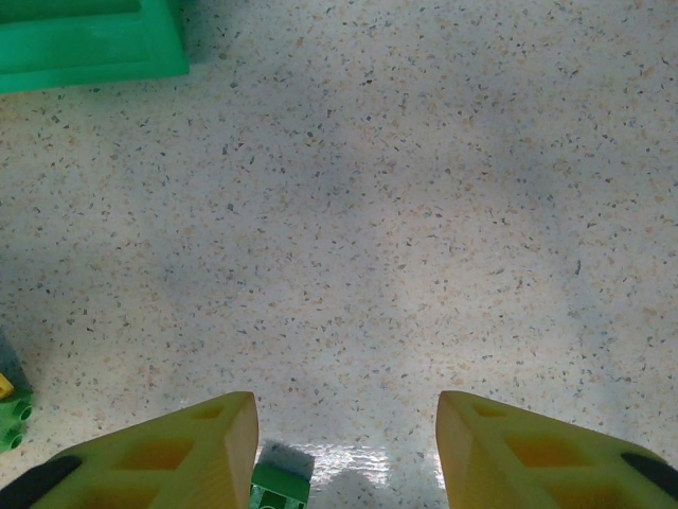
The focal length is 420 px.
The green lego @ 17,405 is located 22 cm from the end effector's fingertips.
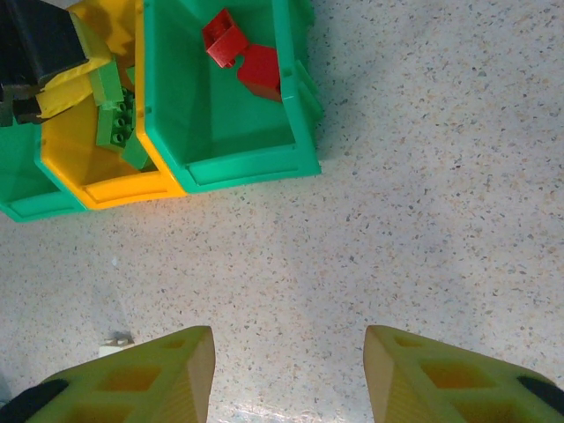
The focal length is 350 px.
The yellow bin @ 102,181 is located 29 cm from the end effector's fingertips.
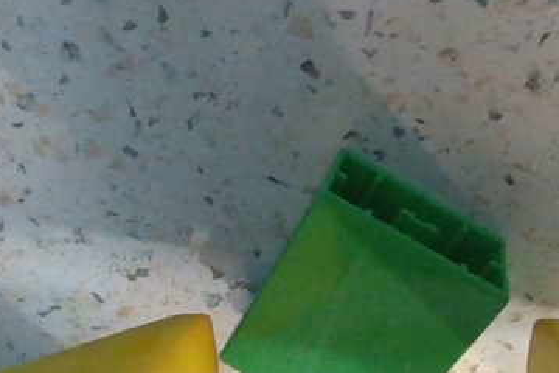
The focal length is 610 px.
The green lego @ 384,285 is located 1 cm from the end effector's fingertips.
